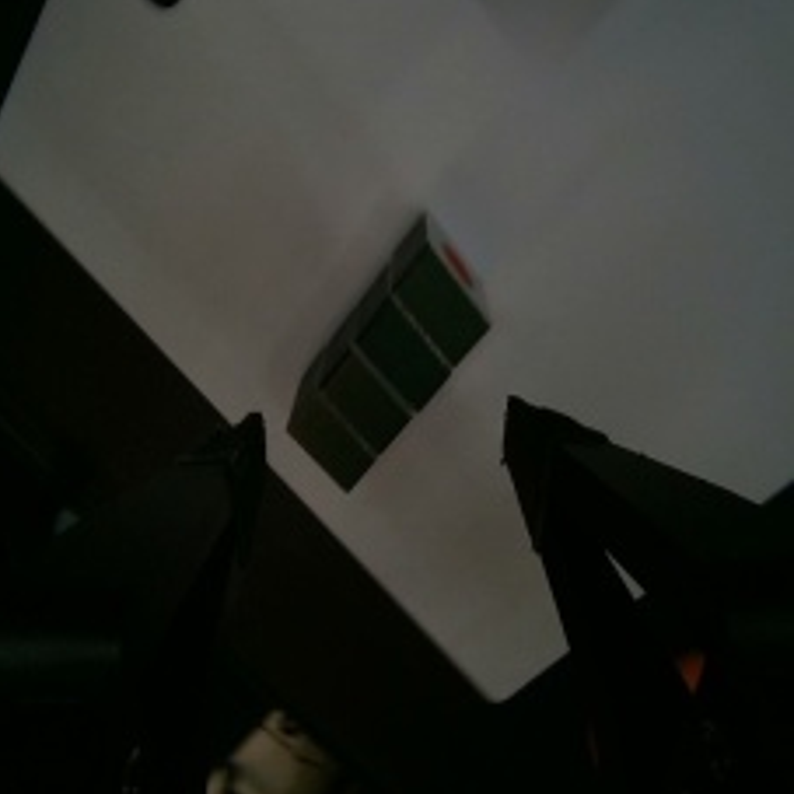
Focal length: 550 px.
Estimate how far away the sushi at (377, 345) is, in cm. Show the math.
True size ≈ 4.6 cm
Edge pixels: (344, 320), (436, 389)
Size in the image = √((436 − 344)² + (389 − 320)²) = 115 px
Depth = focal length × true size ÷ size in the image = 550 × 4.6 ÷ 115 = 22.0 cm
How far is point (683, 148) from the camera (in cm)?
21.4
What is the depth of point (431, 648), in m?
0.310
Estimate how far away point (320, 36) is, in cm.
21.4
